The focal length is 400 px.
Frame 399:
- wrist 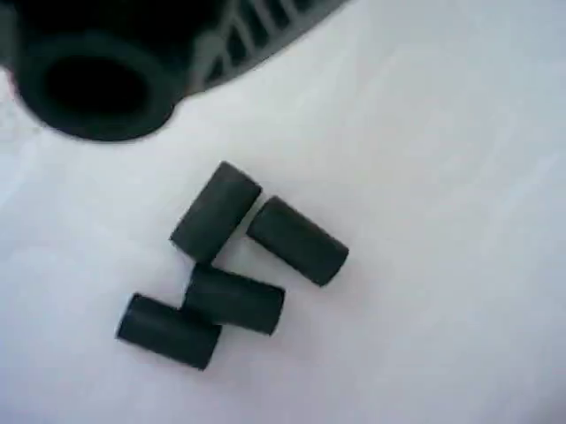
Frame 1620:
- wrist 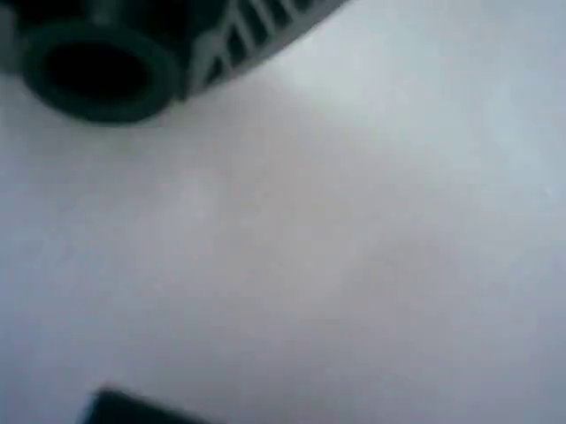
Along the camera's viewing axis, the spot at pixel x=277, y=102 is 0.11 m out.
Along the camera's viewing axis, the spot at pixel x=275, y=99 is 0.11 m out.
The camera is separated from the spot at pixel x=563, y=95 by 0.11 m.
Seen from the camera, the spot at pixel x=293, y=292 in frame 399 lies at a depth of 0.32 m.
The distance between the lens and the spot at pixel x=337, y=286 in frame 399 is 0.32 m.
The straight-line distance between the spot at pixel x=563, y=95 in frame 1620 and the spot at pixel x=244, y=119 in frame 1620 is 0.09 m.
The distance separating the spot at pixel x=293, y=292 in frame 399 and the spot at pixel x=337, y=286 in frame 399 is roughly 0.04 m.
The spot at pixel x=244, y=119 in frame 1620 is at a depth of 0.12 m.
